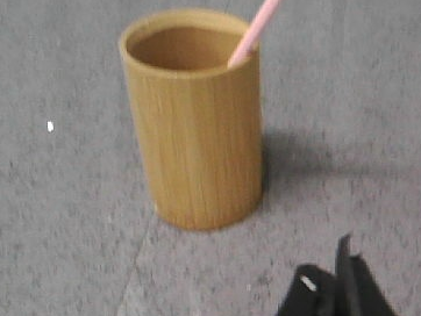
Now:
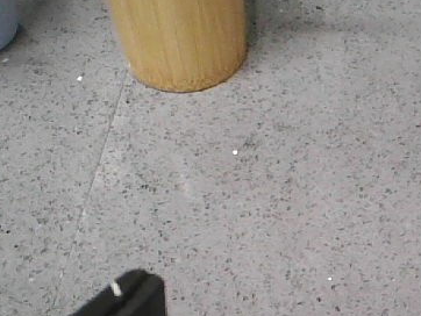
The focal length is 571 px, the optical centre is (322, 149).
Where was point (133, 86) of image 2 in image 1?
[157, 226]
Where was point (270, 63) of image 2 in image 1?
[283, 204]
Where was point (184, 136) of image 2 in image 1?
[202, 273]
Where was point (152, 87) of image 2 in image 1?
[175, 227]
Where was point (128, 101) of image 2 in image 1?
[152, 240]
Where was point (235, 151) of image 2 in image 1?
[249, 287]
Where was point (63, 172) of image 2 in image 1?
[88, 308]
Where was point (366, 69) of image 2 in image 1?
[371, 210]
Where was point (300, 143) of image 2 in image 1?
hidden
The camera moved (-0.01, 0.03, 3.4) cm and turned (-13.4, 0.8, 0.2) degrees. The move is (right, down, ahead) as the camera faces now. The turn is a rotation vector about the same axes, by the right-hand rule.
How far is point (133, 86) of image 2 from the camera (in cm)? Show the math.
Same point in image 1: (157, 226)
Lens distortion: small
With the camera's turn undone = (157, 226) rotated by (13.4, -0.8, -0.2) degrees = (149, 92)
Parallax in x = 149 - 133 = 16 px
Pixels from centre = 149 - 322 = -173 px
Depth = (focal length · move right - pixels from centre · move ahead) / parallax = (571 · (-0.01) - (-173) · 3.4) / 16 = (-5.71 - (-588.2)) / 16 = 582.49 / 16 = 36.4 cm
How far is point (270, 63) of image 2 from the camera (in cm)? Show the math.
Same point in image 1: (283, 204)
Lens distortion: small
With the camera's turn undone = (283, 204) rotated by (13.4, -0.8, -0.2) degrees = (275, 70)
Parallax in y = 70 - 63 = 7 px, too small to triangulate
Depth by eye ≈ 38.3 cm
